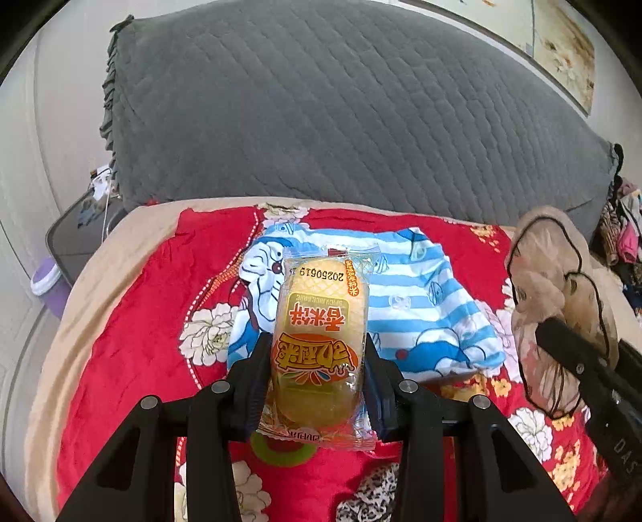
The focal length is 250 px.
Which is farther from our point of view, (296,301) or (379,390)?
(296,301)

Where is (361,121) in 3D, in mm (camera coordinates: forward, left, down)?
(492, -104, -359)

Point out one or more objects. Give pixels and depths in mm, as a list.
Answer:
- snack packet (318, 345): 99 mm

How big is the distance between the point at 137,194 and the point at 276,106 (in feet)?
1.508

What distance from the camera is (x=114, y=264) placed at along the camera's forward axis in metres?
0.367

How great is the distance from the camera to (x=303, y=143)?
523mm

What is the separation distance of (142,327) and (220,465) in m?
0.332

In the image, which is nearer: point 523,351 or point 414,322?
point 523,351

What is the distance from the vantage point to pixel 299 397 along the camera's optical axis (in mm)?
91

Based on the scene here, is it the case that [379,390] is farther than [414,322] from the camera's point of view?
No

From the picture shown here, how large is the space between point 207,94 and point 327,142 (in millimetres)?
317

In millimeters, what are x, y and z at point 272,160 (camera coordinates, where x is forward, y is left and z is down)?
(541, 108, -274)

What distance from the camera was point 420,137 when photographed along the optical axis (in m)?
0.511

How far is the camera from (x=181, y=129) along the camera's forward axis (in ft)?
1.527

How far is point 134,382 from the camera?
0.230 meters

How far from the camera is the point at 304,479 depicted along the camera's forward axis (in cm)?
19.4

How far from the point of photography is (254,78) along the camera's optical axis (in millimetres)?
417

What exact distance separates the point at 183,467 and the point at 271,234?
1.190 feet
